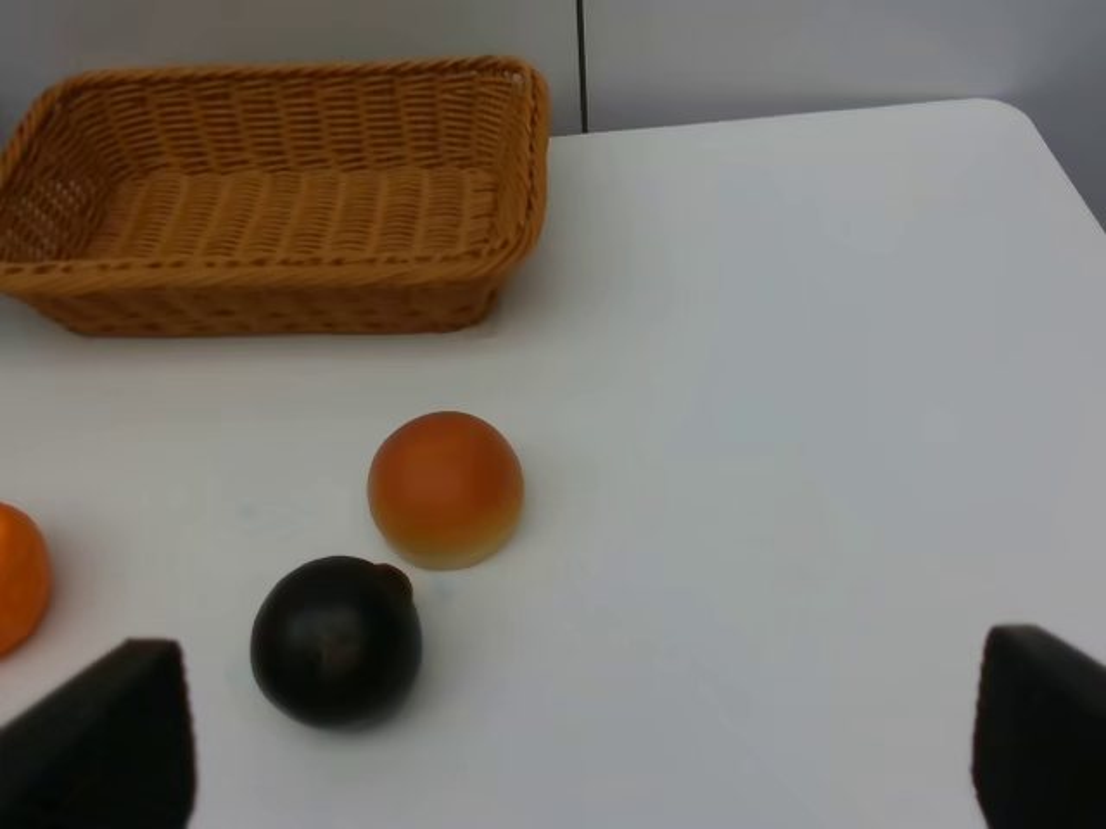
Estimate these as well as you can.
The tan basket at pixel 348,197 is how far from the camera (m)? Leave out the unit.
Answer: 0.649
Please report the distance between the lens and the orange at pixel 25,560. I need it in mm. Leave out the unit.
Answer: 420
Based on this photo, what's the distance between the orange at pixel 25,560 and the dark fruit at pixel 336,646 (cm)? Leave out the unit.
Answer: 14.4
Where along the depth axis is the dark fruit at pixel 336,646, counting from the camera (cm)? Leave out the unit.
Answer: 37.0
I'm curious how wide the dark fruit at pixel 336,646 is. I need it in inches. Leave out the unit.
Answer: 2.4
